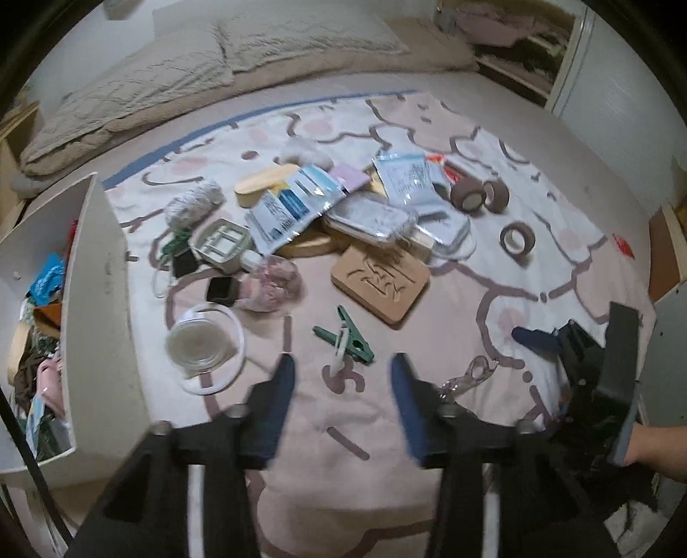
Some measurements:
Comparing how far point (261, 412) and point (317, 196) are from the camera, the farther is point (317, 196).
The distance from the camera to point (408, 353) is 210 millimetres.
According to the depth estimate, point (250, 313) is 220 millimetres from the camera.
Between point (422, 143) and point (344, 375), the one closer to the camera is point (344, 375).
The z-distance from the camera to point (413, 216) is 238 millimetres.
